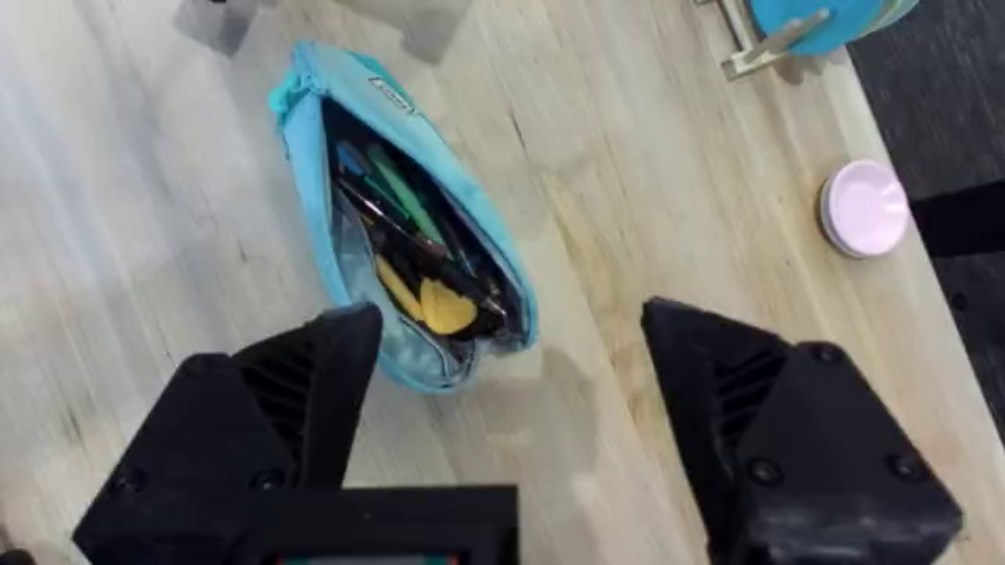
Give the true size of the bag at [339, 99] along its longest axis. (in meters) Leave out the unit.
0.219
